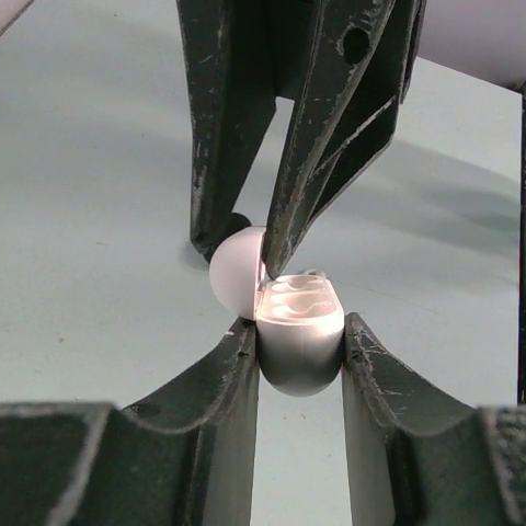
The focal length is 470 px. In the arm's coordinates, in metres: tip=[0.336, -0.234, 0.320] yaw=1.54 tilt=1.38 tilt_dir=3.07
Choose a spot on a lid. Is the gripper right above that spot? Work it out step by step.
Lid: at (235, 274)
Where the gripper would land: (305, 324)
Offset right in the picture ≈ -0.023 m
Offset up in the picture ≈ 0.003 m
Picture right, in the arm's axes = (cos(yaw), sin(yaw)) = (cos(1.54), sin(1.54)) = (0.031, 1.000)
Picture up, in the arm's axes = (-sin(yaw), cos(yaw)) = (-1.000, 0.031)
Move = offset right × picture right + offset up × picture up = -0.023 × (0.031, 1.000) + 0.003 × (-1.000, 0.031) = (-0.004, -0.023) m
Target = tip + move = (0.336, -0.234) + (-0.004, -0.023) = (0.332, -0.257) m
Distance to move = √((-0.004)² + (-0.023)²) = 0.023 m
Lined up (within 0.02 m)? 0.023 ≥ 0.02, so no
